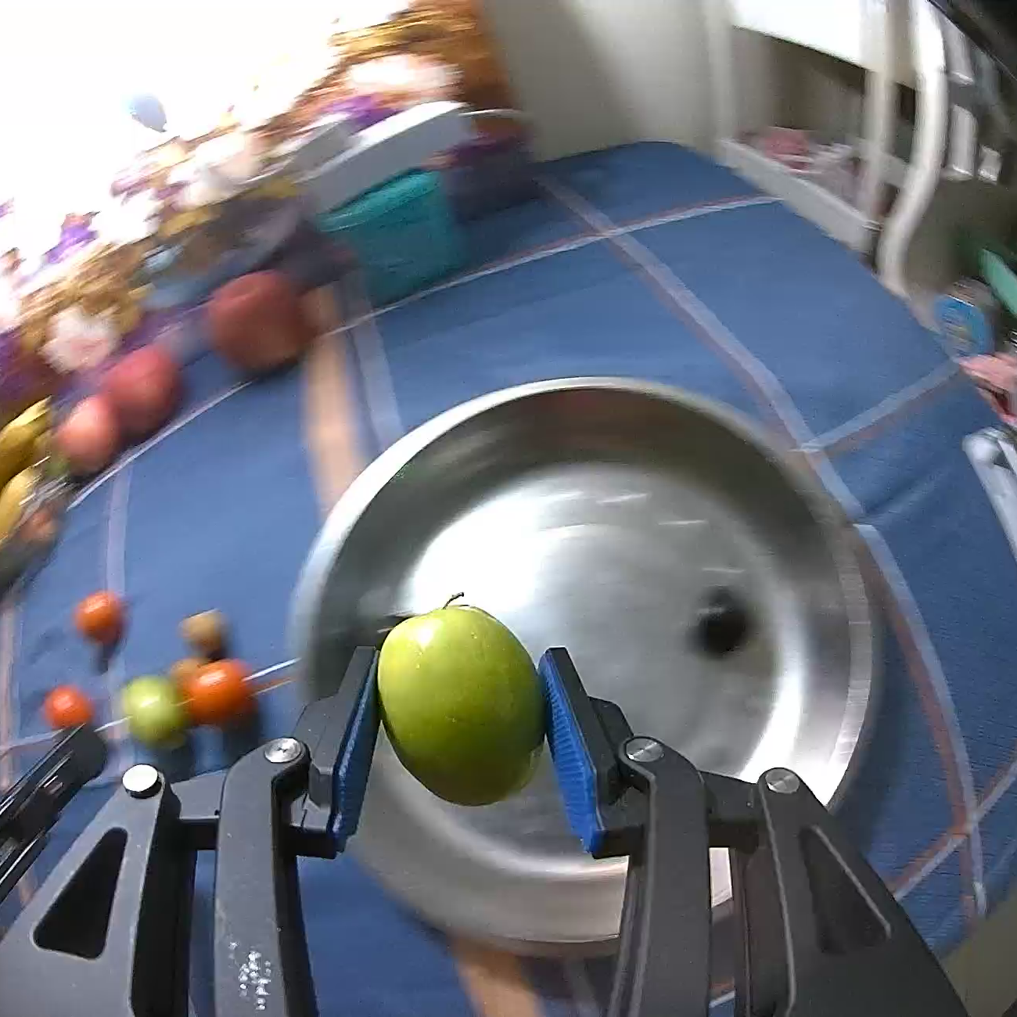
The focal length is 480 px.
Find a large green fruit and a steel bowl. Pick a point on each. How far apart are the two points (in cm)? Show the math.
Large green fruit: pixel (456, 679), depth ≈ 9.9 cm
Steel bowl: pixel (586, 510), depth ≈ 22.7 cm
Offset across the image ≈ 7.6 cm
Depth offset = 22.7 − 9.9 = 12.8 cm
Straight-line distance = √(offset across the image² + depth offset²) = √(7.6² + 12.8²) = 14.9 cm
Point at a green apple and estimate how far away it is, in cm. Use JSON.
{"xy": [152, 704], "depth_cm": 21.3}
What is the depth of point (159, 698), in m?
0.216
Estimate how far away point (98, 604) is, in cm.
26.2
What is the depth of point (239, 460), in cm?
30.2
